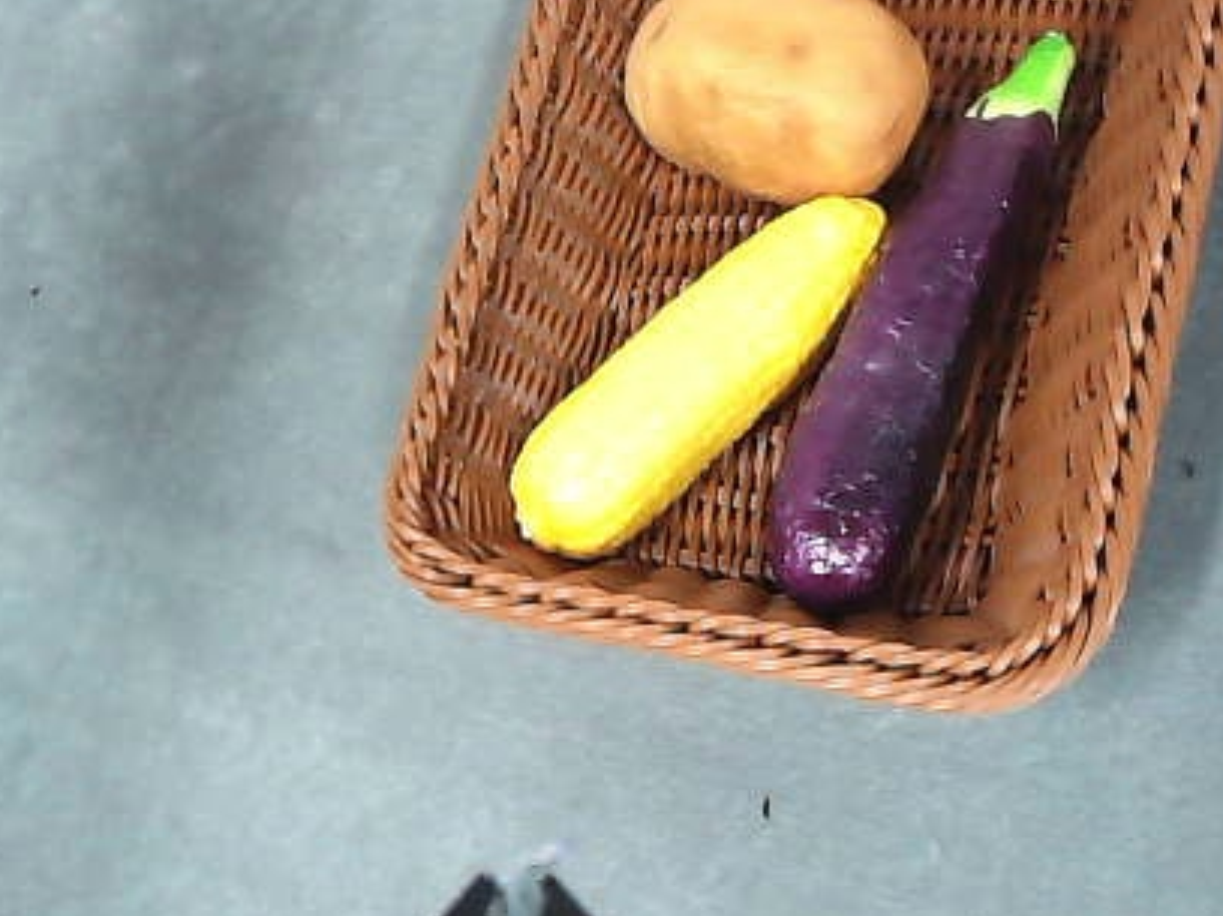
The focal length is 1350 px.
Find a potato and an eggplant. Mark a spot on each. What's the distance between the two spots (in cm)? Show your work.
Potato: at (779, 76), depth ≈ 36.7 cm
Eggplant: at (924, 316), depth ≈ 35.9 cm
Gap across the image ≈ 7.6 cm
Depth gap = 36.7 - 35.9 = 0.8 cm
Distance = √(gap across the image² + depth gap²) = √(7.6² + 0.8²) = 7.6 cm
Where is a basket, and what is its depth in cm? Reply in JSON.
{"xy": [476, 527], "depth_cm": 39.0}
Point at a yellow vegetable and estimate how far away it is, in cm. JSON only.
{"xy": [692, 379], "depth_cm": 37.0}
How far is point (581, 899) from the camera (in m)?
0.40
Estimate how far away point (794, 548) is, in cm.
35.1
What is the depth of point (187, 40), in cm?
52.7
